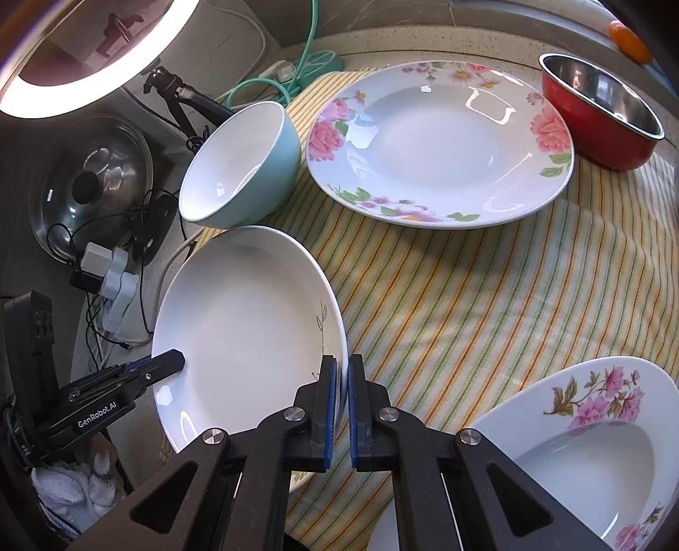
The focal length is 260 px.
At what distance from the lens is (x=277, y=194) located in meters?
0.16

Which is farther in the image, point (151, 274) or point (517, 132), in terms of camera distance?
point (151, 274)

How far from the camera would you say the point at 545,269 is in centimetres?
10.9

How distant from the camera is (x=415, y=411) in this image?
12.1cm

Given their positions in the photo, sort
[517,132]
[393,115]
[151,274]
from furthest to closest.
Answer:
[151,274] → [393,115] → [517,132]

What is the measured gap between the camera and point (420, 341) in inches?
5.14

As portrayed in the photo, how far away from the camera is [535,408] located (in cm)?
7.7

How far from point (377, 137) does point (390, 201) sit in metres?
0.08

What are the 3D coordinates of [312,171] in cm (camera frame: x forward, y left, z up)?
(14.4, 1.7, 7.4)

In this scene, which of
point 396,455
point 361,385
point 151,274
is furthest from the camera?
point 151,274

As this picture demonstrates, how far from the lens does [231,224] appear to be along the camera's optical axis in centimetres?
16.4

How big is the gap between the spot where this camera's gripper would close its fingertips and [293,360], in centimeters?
4.0

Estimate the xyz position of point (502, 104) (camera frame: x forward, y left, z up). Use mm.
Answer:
(126, -117, 140)

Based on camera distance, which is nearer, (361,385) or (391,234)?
(361,385)

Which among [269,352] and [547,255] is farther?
[269,352]

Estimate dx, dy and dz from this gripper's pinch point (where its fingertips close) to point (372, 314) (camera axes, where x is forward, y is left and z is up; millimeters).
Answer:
(16, -16, 26)

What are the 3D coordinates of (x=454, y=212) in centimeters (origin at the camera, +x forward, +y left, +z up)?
(11.3, -5.4, 3.9)

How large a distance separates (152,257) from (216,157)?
25.7 cm

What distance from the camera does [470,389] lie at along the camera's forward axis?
114 mm

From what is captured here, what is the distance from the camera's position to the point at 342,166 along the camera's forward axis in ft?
0.50

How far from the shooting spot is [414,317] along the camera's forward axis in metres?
0.14

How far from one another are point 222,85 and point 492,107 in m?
0.44

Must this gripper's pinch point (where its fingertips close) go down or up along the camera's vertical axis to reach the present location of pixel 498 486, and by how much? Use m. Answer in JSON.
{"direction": "down", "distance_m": 0.017}

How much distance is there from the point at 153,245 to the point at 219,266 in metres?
0.26

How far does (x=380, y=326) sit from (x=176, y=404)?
17.3 cm

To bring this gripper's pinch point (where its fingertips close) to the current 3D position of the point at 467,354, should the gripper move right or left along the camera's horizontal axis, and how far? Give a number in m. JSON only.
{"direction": "right", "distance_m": 0.062}

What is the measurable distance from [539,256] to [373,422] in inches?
4.75
